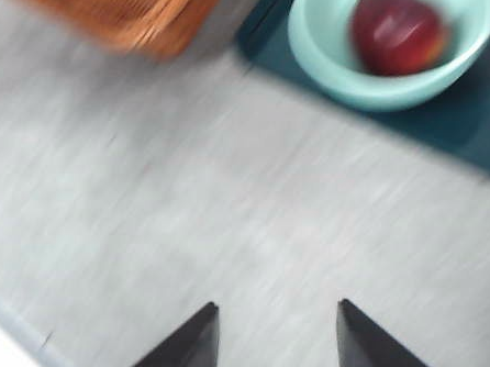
The side offset from the fingertips to the plum at [396, 30] works out to 7.0 centimetres to the right.
The distance between the lens and the plum at [396, 30] is 29.3 centimetres.
Only counting the approach direction, the bowl at [323, 30] is forward of the fingertip plane by 24.7 centimetres.
The left/right gap between the gripper fingers and the bowl at [323, 30] measures 3.1 centimetres to the right.
